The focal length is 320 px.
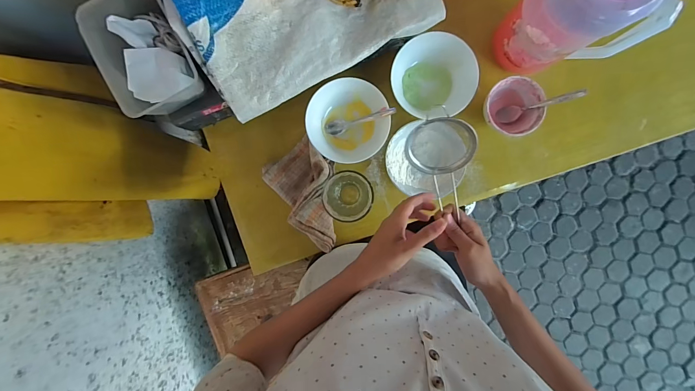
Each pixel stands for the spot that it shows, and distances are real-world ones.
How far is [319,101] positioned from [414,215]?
0.27 metres

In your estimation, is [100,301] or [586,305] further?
[586,305]

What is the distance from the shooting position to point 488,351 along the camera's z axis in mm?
297

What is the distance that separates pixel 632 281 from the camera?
1.35m

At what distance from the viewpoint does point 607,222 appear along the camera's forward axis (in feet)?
4.38

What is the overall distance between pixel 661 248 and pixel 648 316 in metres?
0.30

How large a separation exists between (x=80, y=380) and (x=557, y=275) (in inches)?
63.23

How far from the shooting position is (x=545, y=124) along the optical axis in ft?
1.90

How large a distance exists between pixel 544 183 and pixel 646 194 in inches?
17.13

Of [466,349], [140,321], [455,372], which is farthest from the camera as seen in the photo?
[140,321]

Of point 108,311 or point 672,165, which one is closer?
point 108,311

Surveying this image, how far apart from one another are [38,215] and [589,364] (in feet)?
6.29

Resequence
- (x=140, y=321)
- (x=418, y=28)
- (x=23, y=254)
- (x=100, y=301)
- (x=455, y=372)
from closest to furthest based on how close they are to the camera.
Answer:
(x=455, y=372) < (x=418, y=28) < (x=23, y=254) < (x=100, y=301) < (x=140, y=321)

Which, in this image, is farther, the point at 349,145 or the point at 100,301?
the point at 100,301

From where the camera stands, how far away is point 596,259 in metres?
1.35

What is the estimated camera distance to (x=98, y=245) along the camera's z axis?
0.73 meters

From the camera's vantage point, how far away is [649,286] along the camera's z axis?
134.7cm

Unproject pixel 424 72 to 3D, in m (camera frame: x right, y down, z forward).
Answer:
(0.141, -0.225, 0.577)

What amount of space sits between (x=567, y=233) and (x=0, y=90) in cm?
172.4

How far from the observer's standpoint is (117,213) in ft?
2.29

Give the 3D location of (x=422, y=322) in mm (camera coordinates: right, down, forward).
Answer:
(80, 136, 336)

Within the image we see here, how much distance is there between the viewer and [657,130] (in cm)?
57.3

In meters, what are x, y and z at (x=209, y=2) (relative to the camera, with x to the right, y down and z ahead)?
(-0.184, -0.257, 0.421)
